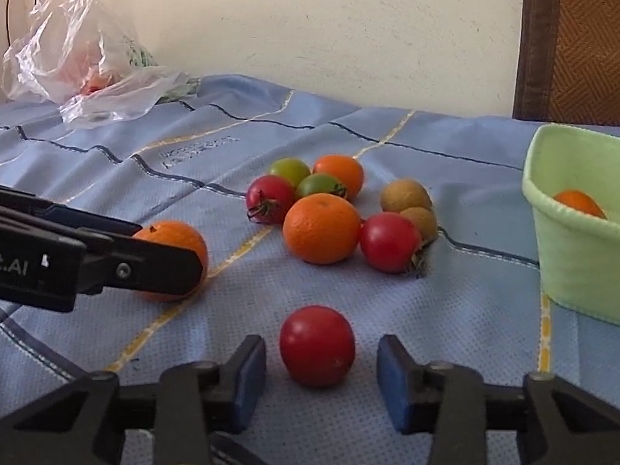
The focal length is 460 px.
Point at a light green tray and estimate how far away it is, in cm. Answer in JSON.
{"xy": [608, 268], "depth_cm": 16.3}
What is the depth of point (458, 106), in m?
0.472
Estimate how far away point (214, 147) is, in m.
0.381
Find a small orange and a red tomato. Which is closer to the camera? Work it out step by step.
Small orange: pixel (345, 168), depth ≈ 27.9 cm
Red tomato: pixel (317, 346), depth ≈ 13.9 cm
Depths: 13.9 < 27.9
Answer: red tomato
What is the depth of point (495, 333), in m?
0.180
